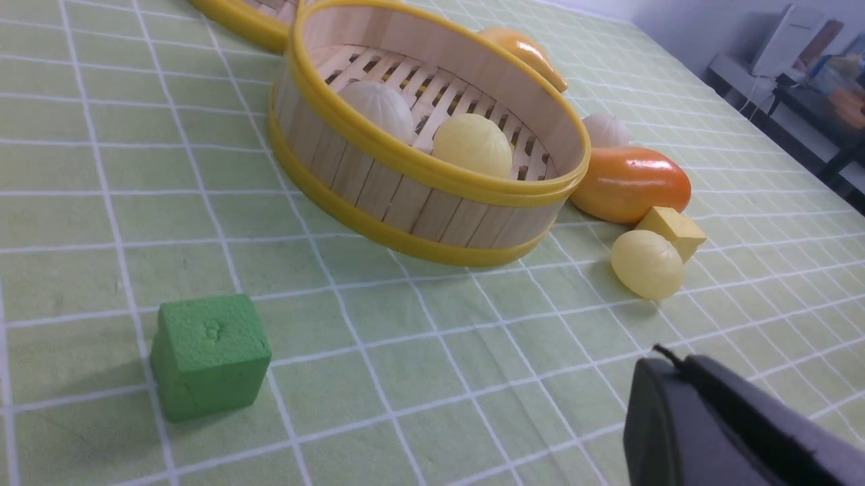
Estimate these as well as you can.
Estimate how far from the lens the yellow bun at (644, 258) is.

Around 41.9 centimeters.

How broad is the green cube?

Around 4.7 centimeters.

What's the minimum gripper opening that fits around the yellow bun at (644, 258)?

Around 5.3 centimeters.

